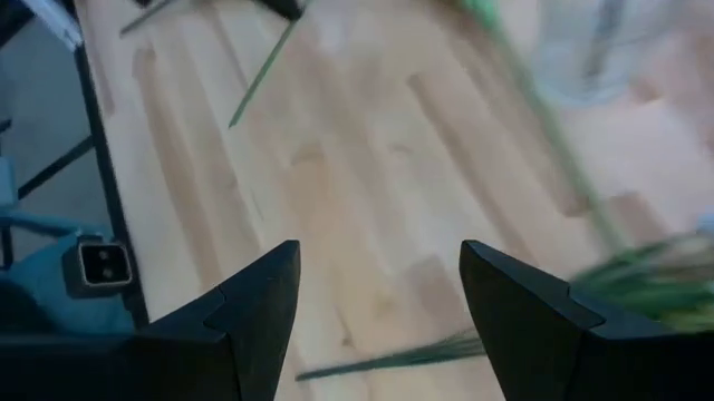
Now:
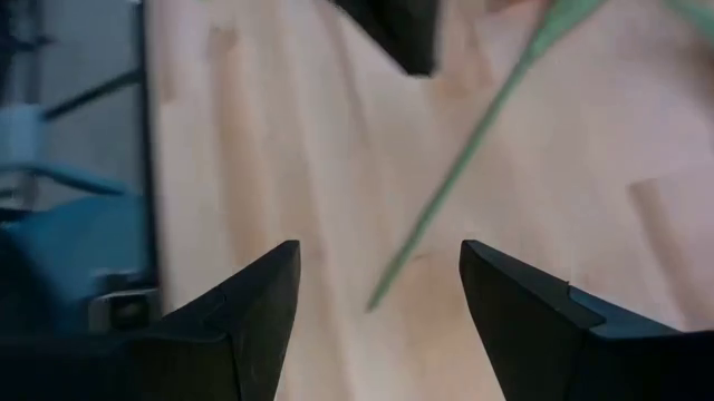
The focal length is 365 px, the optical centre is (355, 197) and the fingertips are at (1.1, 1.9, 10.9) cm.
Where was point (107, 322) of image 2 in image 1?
[82, 268]
